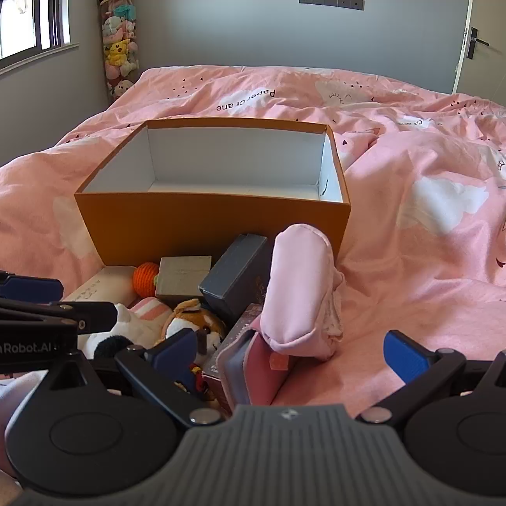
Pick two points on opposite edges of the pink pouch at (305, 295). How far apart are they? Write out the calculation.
Real size ≈ 8.7 cm
Endpoints: (289, 354), (323, 234)
Size in pixels = √((323 - 289)² + (354 - 234)²) = 125 px
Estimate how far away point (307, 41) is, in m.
1.573
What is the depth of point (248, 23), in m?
1.477
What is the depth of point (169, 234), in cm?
28.8
